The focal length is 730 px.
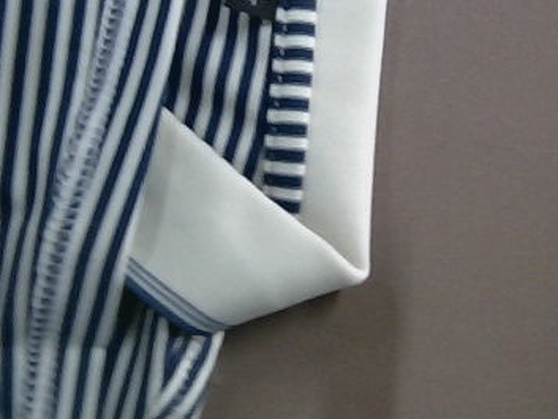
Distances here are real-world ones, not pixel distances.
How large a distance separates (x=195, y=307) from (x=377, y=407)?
60 mm

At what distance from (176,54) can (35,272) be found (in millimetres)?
67

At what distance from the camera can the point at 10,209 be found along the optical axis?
7.08 inches

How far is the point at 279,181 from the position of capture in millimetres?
196

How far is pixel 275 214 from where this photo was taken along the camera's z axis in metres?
0.191

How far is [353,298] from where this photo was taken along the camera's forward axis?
0.204m

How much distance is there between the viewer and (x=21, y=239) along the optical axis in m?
0.179

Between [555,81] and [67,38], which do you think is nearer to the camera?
[67,38]

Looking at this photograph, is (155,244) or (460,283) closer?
(155,244)

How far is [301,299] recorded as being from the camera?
7.64 inches

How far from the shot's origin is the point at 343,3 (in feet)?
0.667

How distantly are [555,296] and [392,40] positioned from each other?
89 mm

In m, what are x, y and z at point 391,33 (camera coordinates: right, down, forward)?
(0.032, -0.050, 0.208)

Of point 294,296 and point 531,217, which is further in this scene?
point 531,217

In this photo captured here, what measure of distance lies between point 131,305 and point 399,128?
0.292 feet

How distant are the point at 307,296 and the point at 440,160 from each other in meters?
0.057

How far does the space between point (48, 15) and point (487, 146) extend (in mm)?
127

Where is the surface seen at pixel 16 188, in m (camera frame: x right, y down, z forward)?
(-0.065, -0.005, 0.180)

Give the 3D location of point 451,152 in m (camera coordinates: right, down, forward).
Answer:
(0.050, -0.016, 0.212)

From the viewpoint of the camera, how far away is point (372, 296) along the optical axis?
205mm

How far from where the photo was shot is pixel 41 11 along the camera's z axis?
0.184 meters
